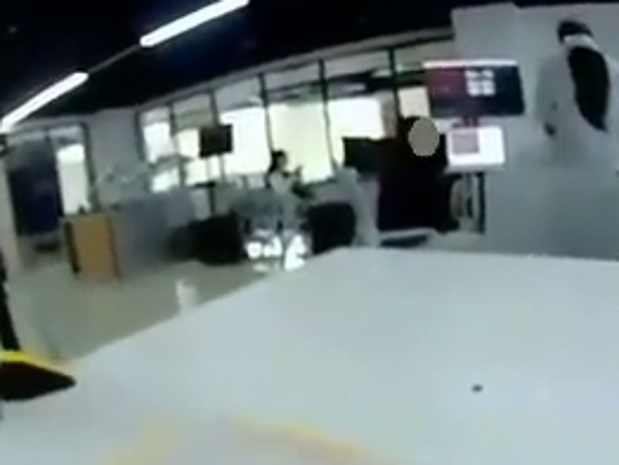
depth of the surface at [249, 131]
About 557.7cm.

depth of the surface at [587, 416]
About 35.9cm.

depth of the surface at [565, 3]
About 462.1cm.

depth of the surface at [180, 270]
About 486.0cm.

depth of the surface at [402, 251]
About 110.8cm.

